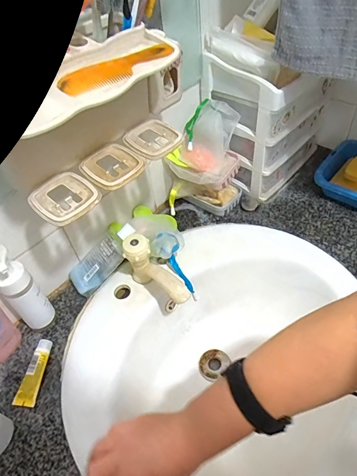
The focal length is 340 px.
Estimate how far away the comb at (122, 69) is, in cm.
37.2
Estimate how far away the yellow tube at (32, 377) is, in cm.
51.4
